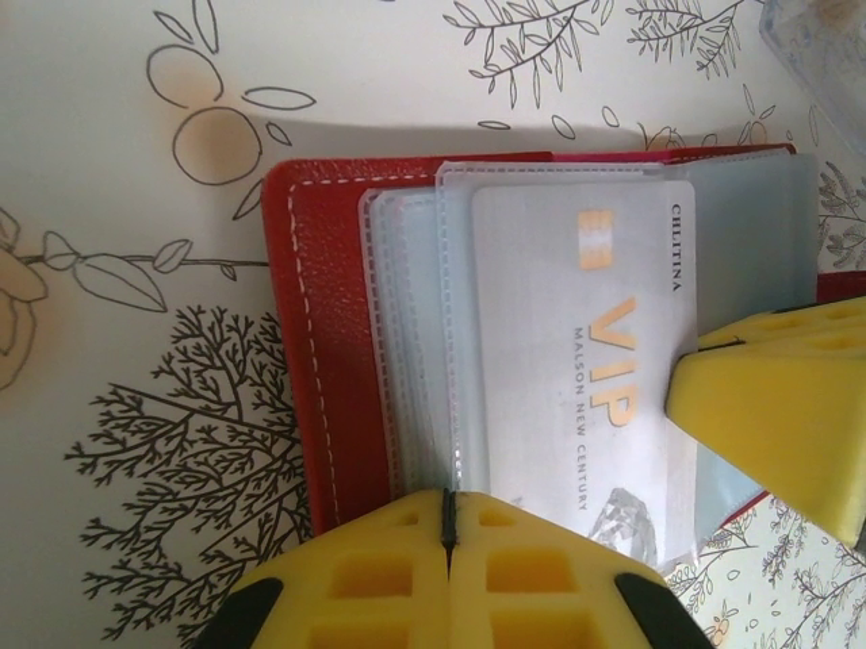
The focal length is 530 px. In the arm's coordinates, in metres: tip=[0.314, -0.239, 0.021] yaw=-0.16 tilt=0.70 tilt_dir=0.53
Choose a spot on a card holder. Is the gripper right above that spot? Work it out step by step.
Card holder: pixel (320, 338)
Spot straight below the gripper: (426, 505)
Offset right in the image ≈ -0.023 m
Offset up in the image ≈ 0.033 m
Image right, in the arm's axes = (cos(yaw), sin(yaw)) = (cos(-0.16), sin(-0.16)) = (0.987, -0.159)
Image up, in the arm's axes = (-sin(yaw), cos(yaw)) = (0.159, 0.987)
Move = offset right × image right + offset up × image up = -0.023 × (0.987, -0.159) + 0.033 × (0.159, 0.987) = (-0.017, 0.036) m
Goal = tip + move = (0.314, -0.239) + (-0.017, 0.036) = (0.297, -0.203) m
Length of the move = √((-0.017)² + 0.036²) = 0.040 m
Lined up (within 0.02 m)? 0.040 ≥ 0.02, so no
